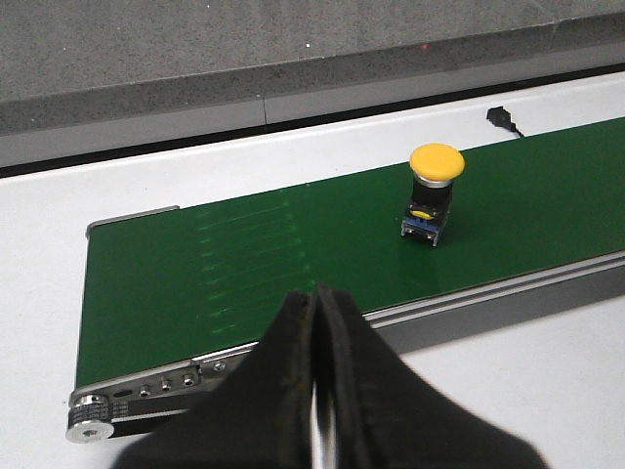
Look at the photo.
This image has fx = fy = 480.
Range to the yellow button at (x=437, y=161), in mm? 317 mm
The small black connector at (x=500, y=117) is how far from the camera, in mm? 599 mm
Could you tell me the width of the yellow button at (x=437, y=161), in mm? 35 mm
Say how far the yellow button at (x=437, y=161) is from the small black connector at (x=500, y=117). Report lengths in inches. 13.0 in
